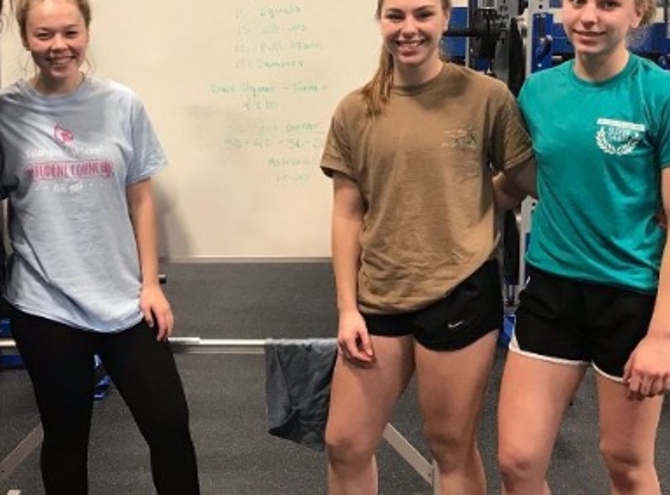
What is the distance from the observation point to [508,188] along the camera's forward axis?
1.88 meters

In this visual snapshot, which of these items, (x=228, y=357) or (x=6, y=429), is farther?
(x=228, y=357)

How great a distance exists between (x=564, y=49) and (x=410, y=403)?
5.96m

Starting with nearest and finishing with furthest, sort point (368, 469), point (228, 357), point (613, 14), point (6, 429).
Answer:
1. point (613, 14)
2. point (368, 469)
3. point (6, 429)
4. point (228, 357)

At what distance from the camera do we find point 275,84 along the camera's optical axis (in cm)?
248

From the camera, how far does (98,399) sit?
3.44 metres

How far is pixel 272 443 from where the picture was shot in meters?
3.10

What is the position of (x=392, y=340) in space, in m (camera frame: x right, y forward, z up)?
(0.11, 1.85, -0.18)

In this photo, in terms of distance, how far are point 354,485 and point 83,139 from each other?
911mm

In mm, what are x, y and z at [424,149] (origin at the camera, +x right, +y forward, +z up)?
(167, 1765, 186)

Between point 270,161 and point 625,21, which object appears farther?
point 270,161

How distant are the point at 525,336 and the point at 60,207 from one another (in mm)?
950

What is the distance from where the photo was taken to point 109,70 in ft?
8.06

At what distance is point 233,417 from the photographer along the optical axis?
332 centimetres

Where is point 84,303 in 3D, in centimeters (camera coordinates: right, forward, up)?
(-51, 185, -11)

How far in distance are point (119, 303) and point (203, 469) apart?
3.78 ft

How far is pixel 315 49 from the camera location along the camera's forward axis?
246 cm

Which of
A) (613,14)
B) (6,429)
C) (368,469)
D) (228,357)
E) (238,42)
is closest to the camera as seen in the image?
(613,14)

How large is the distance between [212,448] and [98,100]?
1520 mm

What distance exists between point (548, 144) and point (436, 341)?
0.42 meters

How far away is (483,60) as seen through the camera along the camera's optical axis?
14.2ft

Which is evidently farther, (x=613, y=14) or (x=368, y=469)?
(x=368, y=469)

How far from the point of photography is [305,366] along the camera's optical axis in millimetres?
2078
